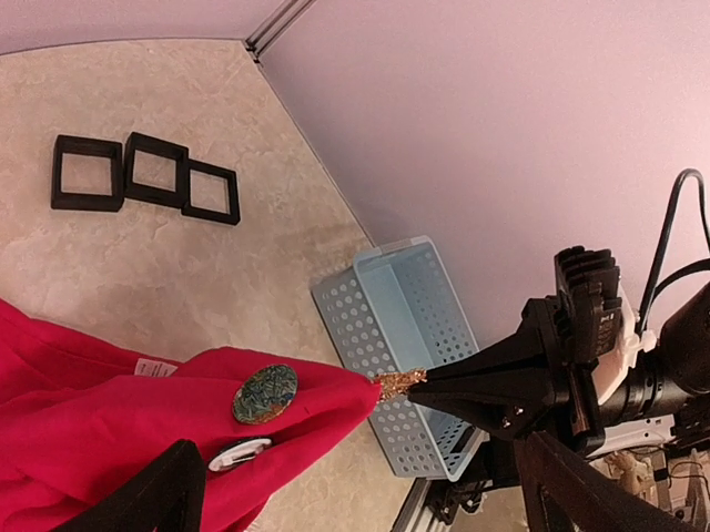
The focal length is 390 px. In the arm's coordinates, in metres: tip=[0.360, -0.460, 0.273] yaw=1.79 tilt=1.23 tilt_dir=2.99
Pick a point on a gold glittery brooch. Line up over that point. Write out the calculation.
Gold glittery brooch: pixel (395, 382)
Spot straight below the gripper: (118, 465)
Offset right in the picture ≈ 0.084 m
Offset up in the picture ≈ 0.057 m
Picture right, in the arm's axes = (cos(yaw), sin(yaw)) = (cos(1.79), sin(1.79)) = (-0.217, 0.976)
Picture up, in the arm's axes = (-sin(yaw), cos(yaw)) = (-0.976, -0.217)
Move = offset right × picture right + offset up × picture up = 0.084 × (-0.217, 0.976) + 0.057 × (-0.976, -0.217) = (-0.074, 0.070) m
Target = tip + move = (0.360, -0.460) + (-0.074, 0.070) = (0.286, -0.390) m
Length of the move = √((-0.074)² + 0.070²) = 0.102 m
Lined up already (within 0.02 m)? 0.102 ≥ 0.02, so no
